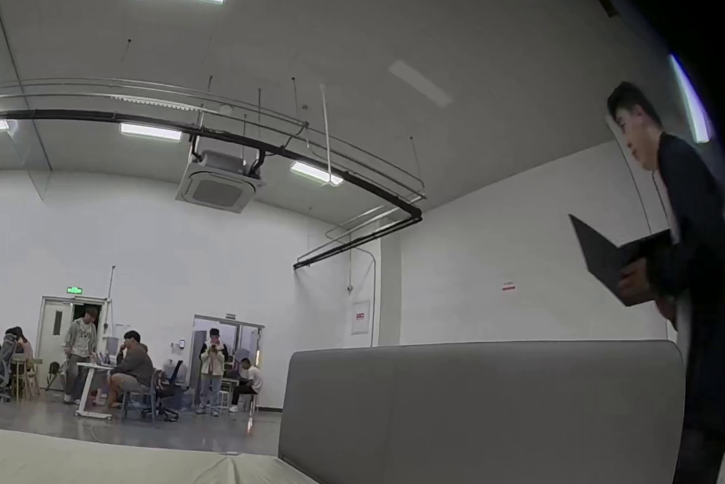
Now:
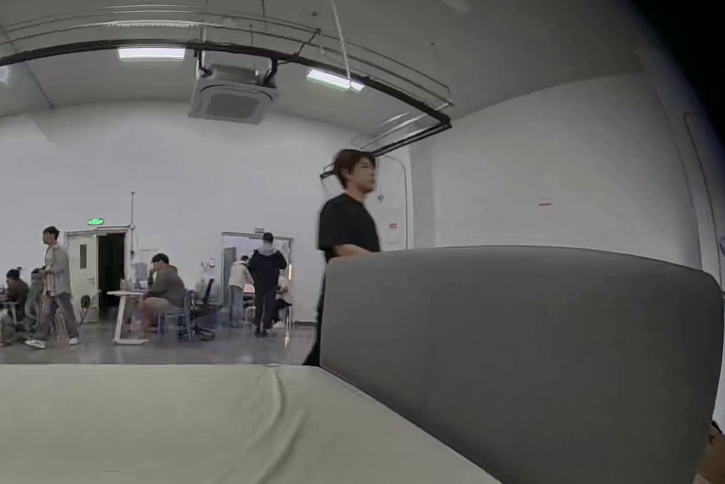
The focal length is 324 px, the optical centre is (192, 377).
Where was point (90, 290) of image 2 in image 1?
[60, 358]
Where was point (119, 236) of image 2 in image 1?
[95, 307]
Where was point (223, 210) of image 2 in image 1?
[197, 293]
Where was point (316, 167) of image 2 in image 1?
[290, 256]
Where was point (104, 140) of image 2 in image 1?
[93, 210]
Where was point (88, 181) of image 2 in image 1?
[72, 248]
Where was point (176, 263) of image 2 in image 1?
[147, 342]
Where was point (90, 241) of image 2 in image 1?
[66, 309]
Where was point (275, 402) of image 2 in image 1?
out of view
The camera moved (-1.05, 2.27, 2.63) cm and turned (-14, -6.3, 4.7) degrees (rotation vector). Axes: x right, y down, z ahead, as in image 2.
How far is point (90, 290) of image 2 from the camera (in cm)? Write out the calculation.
In image 1: (60, 358)
Lens distortion: small
With the camera's turn undone = (60, 358) rotated by (14, 6.3, -4.7) degrees = (91, 288)
Parallax in y = 288 - 290 = -2 px, too small to triangulate
Depth ≈ 677.1 cm
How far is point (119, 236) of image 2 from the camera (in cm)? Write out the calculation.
In image 1: (95, 307)
Lens distortion: too large to triangulate
Depth ≈ 658.5 cm
